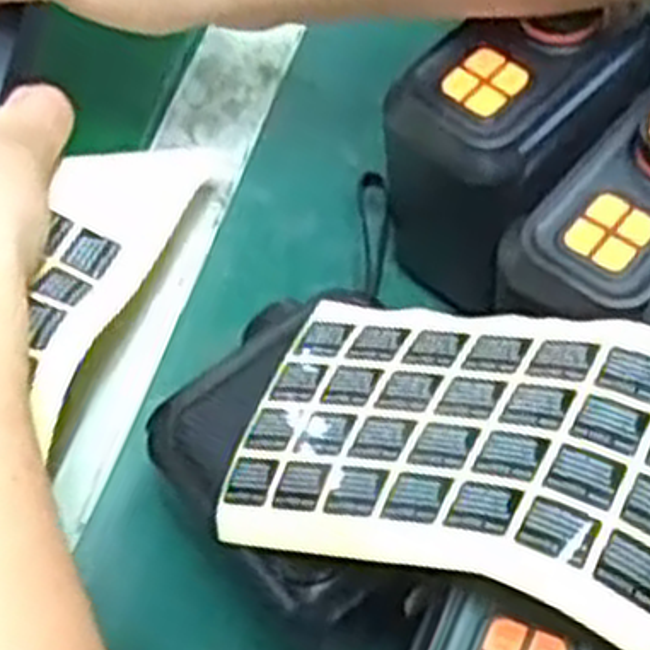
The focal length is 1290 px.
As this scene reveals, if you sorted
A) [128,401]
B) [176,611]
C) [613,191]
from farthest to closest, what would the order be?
1. [128,401]
2. [176,611]
3. [613,191]

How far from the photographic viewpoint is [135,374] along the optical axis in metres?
0.47

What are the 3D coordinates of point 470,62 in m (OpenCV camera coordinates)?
(0.045, -0.080, 0.404)

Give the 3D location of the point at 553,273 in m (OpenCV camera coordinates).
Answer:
(0.064, -0.014, 0.359)

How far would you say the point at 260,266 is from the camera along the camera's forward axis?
19.06 inches

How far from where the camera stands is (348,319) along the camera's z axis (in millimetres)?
391

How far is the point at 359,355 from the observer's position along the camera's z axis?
375 mm

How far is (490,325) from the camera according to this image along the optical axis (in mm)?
361

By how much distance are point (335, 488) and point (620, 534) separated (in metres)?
0.08

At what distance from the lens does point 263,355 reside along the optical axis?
399mm

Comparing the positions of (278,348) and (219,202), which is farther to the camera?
(219,202)

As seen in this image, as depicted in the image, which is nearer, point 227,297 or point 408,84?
point 408,84

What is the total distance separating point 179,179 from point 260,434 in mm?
131

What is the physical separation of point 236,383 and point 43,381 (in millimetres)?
57

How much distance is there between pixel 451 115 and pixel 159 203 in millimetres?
115

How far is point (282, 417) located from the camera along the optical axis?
374mm

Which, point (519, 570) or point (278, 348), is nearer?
point (519, 570)

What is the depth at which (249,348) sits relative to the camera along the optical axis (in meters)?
0.41

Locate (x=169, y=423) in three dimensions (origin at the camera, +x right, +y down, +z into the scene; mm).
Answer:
(-47, 30, 390)

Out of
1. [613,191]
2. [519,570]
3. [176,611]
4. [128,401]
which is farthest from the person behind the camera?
[128,401]

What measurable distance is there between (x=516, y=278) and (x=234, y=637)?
0.14m

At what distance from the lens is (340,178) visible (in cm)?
50.2

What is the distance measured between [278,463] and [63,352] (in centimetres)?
7.9
